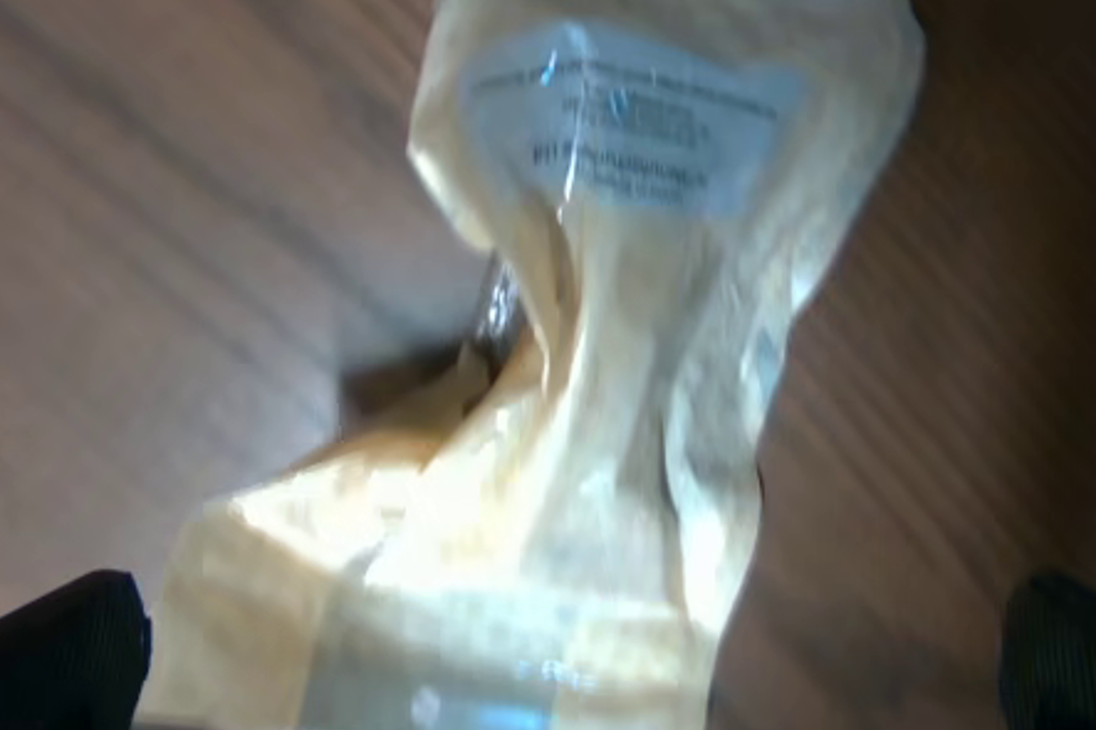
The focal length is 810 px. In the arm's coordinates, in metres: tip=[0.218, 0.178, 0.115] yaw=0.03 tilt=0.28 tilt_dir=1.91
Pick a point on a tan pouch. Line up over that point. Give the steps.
Tan pouch: at (456, 595)
Going straight down, the gripper lands at: (551, 430)
Offset right in the image ≈ -0.026 m
Offset up in the image ≈ -0.057 m
Image right, in the arm's axes = (cos(yaw), sin(yaw)) = (cos(0.03), sin(0.03)) = (1.000, 0.030)
Image up, in the arm's axes = (-sin(yaw), cos(yaw)) = (-0.030, 1.000)
Move = offset right × image right + offset up × image up = -0.026 × (1.000, 0.030) + (-0.057) × (-0.030, 1.000) = (-0.024, -0.058) m
New position = tip + move = (0.218, 0.178) + (-0.024, -0.058) = (0.194, 0.120) m
Length of the move = √((-0.024)² + (-0.058)²) = 0.063 m
Lined up already (within 0.02 m)? 0.063 ≥ 0.02, so no
